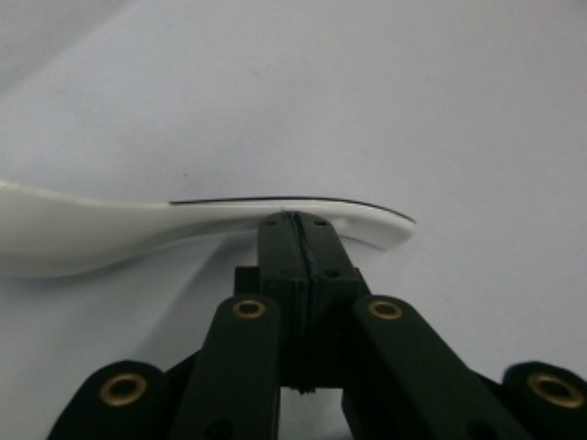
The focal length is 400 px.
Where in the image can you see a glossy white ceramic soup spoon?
(32, 224)

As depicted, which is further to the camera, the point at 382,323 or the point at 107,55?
the point at 107,55

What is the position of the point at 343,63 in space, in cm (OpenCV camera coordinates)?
(2.0, -6.2, 16.0)

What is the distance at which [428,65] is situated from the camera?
0.169 m

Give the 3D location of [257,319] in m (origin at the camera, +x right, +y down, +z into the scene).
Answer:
(-0.006, 0.016, 0.063)

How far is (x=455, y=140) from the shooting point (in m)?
0.154

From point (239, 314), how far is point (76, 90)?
0.111 m

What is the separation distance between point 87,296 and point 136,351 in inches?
0.81

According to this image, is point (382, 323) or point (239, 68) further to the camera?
point (239, 68)

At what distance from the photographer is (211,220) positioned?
3.41 inches

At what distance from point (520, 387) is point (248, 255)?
5.9 cm

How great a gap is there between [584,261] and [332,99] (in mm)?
101

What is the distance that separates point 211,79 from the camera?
0.144 meters

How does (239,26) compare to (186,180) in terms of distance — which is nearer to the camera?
(186,180)

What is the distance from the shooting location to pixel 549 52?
0.187m

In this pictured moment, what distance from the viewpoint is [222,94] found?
5.60 inches

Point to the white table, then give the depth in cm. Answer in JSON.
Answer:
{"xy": [465, 110], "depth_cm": 16.1}

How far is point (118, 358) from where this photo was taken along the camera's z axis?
0.099 metres

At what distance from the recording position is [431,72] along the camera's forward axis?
16.8 cm
